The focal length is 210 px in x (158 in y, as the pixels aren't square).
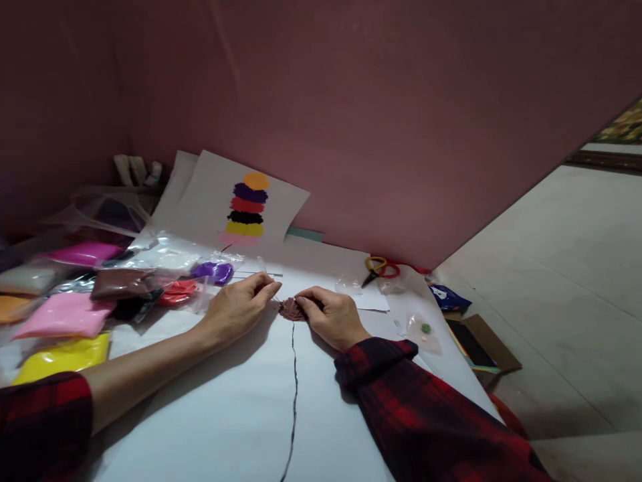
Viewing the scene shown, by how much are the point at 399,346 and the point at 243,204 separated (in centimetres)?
42.7

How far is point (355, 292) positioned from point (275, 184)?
0.332m

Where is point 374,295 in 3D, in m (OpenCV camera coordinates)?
(0.105, 0.141, 0.409)

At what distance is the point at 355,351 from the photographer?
0.243 m

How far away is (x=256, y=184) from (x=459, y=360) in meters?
0.549

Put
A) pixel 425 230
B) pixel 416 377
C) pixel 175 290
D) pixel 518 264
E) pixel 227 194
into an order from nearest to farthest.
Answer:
pixel 416 377 → pixel 175 290 → pixel 227 194 → pixel 425 230 → pixel 518 264

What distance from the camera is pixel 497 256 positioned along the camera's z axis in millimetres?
1324

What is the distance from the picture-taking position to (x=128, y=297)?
0.785 ft

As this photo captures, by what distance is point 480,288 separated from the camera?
1350 millimetres

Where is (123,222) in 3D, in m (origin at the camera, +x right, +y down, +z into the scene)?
(-0.324, -0.041, 0.354)

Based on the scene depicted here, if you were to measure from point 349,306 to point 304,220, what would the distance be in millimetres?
290

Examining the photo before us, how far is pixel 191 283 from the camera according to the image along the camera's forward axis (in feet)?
0.981

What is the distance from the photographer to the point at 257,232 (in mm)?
466

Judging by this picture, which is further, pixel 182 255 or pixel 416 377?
pixel 182 255

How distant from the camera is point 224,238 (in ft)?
1.385

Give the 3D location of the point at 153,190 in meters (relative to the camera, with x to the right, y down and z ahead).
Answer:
(-0.315, -0.127, 0.404)

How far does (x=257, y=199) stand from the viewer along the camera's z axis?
0.456 m

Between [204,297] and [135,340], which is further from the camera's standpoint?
[204,297]

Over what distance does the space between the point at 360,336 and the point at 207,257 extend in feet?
0.944

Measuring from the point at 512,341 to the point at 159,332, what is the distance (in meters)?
1.634

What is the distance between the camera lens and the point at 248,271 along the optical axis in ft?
1.218

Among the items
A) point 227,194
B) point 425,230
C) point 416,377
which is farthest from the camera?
point 425,230
